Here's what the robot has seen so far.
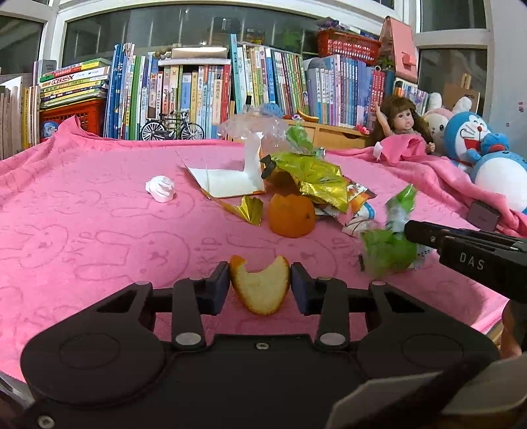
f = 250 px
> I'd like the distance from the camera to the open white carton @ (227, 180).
About 0.351 metres
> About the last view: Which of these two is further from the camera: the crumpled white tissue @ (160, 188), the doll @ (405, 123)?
The doll
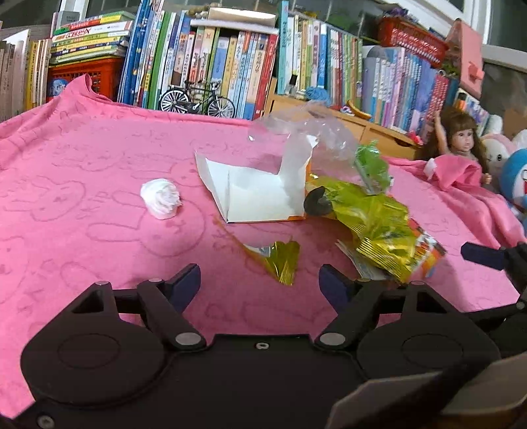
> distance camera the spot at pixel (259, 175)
About 0.306 metres
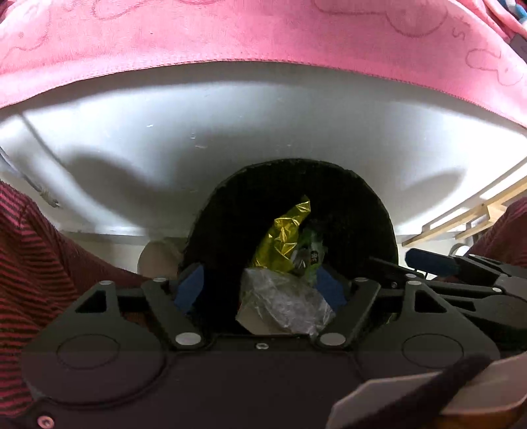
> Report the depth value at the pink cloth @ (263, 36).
About 0.132 metres
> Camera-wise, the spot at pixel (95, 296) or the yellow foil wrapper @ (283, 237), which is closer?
The spot at pixel (95, 296)
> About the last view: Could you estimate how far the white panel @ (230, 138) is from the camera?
About 0.294 metres
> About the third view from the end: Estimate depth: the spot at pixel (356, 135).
About 0.696 metres
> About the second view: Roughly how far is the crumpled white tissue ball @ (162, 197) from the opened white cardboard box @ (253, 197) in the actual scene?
About 0.092 metres
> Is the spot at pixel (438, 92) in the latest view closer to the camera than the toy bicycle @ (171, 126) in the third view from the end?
Yes
